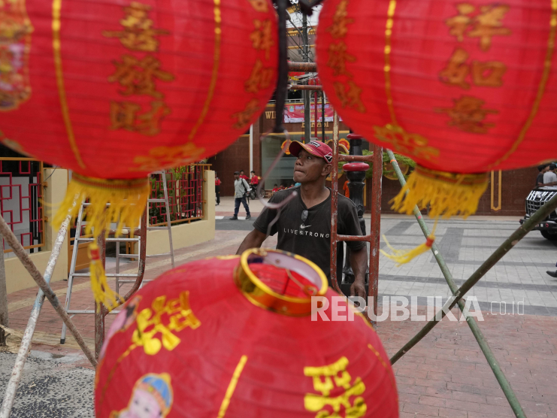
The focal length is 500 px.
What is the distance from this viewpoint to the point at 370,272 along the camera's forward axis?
3415mm

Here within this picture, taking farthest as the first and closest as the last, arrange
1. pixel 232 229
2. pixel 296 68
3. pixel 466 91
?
pixel 232 229, pixel 296 68, pixel 466 91

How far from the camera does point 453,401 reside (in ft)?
12.4

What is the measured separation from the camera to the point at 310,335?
100 centimetres

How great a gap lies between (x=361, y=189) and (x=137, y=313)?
15.6ft

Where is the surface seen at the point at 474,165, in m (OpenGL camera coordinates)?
(0.42, 0.10, -1.08)

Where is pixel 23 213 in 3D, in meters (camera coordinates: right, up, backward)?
(-3.60, -0.07, -6.96)

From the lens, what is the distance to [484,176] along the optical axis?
119cm

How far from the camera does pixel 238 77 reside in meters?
1.03

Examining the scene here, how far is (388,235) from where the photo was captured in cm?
1247

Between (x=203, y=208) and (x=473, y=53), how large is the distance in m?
10.9

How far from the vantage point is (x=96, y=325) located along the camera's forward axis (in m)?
2.85

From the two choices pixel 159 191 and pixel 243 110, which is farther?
pixel 159 191

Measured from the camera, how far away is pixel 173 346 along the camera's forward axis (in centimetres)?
98

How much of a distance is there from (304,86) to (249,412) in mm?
2491

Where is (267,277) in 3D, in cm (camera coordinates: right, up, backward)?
(-3, -17, -121)

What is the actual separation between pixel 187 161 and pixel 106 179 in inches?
7.6

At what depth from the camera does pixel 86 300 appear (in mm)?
6271

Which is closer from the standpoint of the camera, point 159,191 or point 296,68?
point 296,68

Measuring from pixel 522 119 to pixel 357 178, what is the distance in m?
4.68

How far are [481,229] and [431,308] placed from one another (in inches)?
335

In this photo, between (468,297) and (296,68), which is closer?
(296,68)

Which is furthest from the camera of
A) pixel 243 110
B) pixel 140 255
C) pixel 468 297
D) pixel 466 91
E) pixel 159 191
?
pixel 159 191
